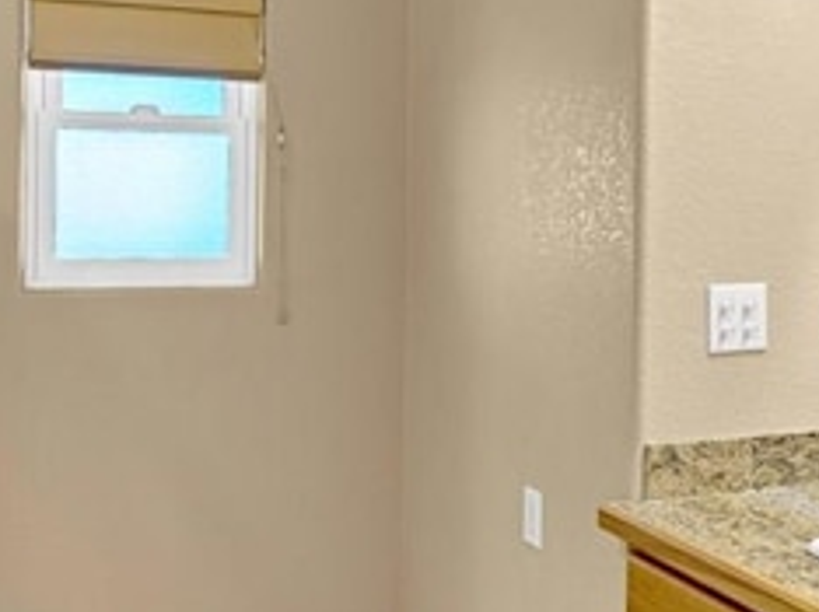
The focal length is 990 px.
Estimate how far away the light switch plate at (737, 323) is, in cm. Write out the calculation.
Edges: (737, 282), (737, 354)
Actual size: about 12.5 cm
Size in the image = 354 - 282 = 72 px
Depth = focal length * actual size / size in the image = 990 * 12.5 / 72 = 171.9 cm
